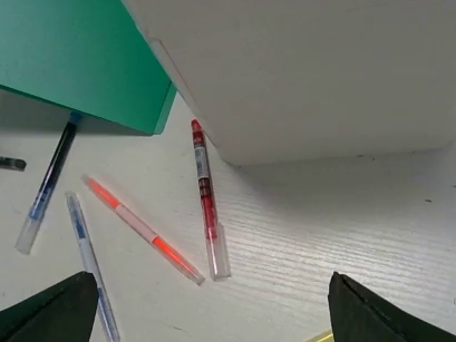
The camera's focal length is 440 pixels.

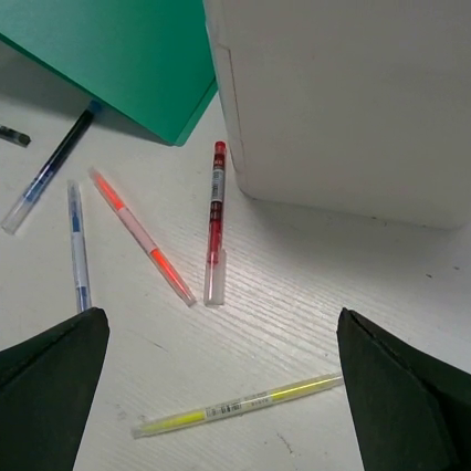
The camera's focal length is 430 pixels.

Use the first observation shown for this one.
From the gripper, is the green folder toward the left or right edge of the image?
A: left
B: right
A

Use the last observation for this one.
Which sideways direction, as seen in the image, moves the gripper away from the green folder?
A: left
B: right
B

